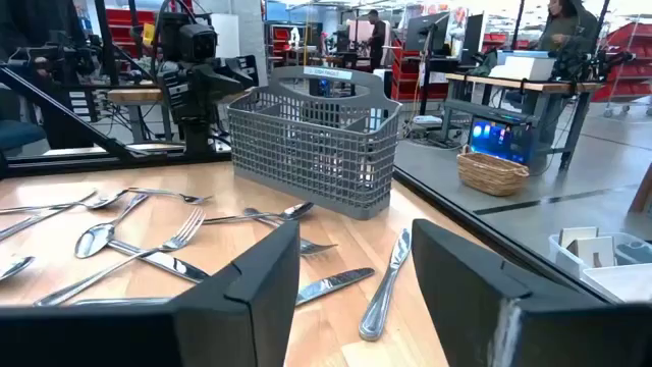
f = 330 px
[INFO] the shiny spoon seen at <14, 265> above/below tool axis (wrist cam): Down: 5.7 inches
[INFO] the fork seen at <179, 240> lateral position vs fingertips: Left: 7.3 inches
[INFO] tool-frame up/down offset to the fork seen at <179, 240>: Down: 5.8 inches
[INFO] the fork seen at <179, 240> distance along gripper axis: 9.9 inches
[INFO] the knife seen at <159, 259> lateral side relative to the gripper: Left
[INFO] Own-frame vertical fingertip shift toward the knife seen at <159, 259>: Down
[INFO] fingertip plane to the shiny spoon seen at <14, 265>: 7.6 inches
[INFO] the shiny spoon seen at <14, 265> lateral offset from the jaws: Left: 13.1 inches
